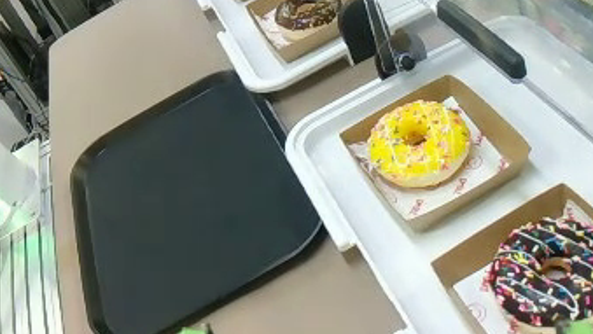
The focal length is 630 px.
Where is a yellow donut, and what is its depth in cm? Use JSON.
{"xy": [420, 140], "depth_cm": 58.5}
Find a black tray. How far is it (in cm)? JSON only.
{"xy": [191, 205], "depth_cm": 65.3}
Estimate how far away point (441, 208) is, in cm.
52.5
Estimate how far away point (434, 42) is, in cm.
67.6
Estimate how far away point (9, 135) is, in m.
2.335
